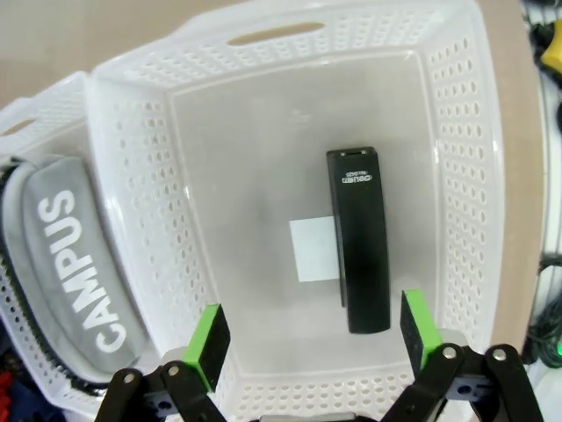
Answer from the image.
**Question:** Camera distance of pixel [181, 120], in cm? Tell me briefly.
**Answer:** The camera sees pixel [181, 120] at a depth of 22.1 centimeters.

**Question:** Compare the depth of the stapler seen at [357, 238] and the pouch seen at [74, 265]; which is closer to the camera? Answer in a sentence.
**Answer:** When the stapler seen at [357, 238] and the pouch seen at [74, 265] are compared by distance to the camera, the closer is the stapler.

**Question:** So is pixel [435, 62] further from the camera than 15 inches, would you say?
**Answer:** no

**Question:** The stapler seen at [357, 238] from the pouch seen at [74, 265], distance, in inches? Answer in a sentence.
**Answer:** The pouch seen at [74, 265] lies at a distance from the stapler seen at [357, 238] of about 8.6 inches.

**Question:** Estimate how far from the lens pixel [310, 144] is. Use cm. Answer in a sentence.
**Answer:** From the viewpoint of this photo, pixel [310, 144] is 21.5 centimeters away.

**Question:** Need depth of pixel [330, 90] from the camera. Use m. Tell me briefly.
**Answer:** In camera coordinates, pixel [330, 90] has a depth of 0.202 meters.

